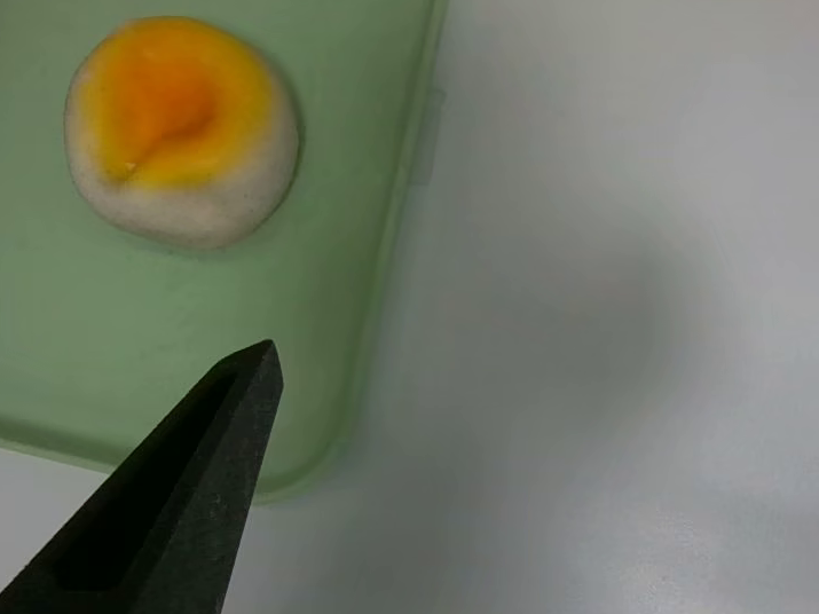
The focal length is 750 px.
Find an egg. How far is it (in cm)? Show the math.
Pixel: (178, 107)
Edges: (70, 88), (292, 177)
Size in the image = √((292 − 70)² + (177 − 88)²) = 239 px
Real size ≈ 6.5 cm
Depth = focal length × real size / size in the image = 750 × 6.5 / 239 = 20.4 cm
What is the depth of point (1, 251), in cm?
24.6
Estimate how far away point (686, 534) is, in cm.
22.8
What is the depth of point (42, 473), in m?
0.245
